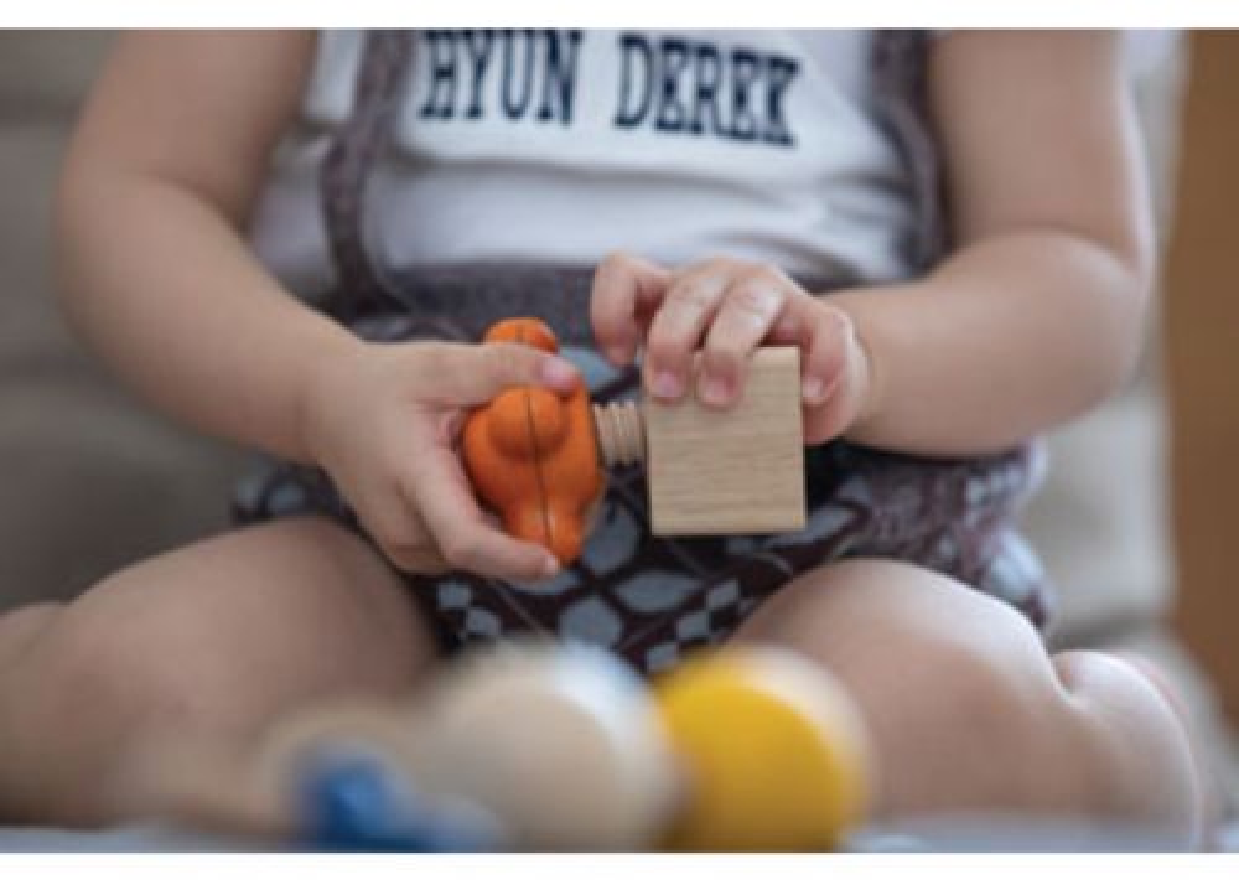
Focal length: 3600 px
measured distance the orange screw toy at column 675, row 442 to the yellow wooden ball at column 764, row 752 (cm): 18.5
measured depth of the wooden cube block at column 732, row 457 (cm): 85.7
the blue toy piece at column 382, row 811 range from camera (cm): 65.4
